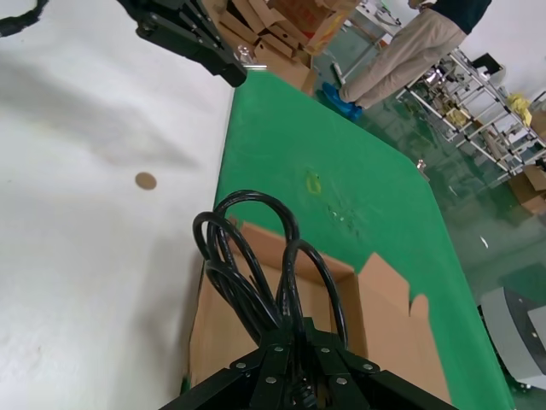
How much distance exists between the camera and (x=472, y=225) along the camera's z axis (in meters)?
3.261

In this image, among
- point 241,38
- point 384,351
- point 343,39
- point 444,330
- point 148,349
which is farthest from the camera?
point 343,39

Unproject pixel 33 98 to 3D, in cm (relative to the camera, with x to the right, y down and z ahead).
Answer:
(-28.0, -12.6, 38.4)

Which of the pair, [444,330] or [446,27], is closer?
[444,330]

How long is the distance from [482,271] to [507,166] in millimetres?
2711

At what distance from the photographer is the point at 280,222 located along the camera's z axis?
0.499 m

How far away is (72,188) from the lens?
351mm

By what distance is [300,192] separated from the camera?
565 millimetres

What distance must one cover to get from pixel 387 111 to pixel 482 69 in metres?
1.299

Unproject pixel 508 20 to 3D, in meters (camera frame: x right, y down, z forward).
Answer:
(2.919, -2.329, 4.123)

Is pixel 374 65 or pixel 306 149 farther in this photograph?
pixel 374 65

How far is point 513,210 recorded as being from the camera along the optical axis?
4275 mm

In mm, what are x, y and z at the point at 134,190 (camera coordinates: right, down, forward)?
(-165, -20, 393)

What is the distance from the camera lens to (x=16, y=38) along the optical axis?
0.416 meters

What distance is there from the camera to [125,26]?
1.812 ft

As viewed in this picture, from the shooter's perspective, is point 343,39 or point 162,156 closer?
point 162,156

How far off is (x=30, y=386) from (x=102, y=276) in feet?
0.329

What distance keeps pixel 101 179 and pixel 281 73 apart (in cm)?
129.5

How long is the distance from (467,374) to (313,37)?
5.099 ft

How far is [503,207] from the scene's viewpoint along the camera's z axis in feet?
13.519

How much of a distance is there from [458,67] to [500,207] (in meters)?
1.814

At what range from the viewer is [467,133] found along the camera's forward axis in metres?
4.648

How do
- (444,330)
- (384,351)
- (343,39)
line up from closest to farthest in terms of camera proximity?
1. (384,351)
2. (444,330)
3. (343,39)
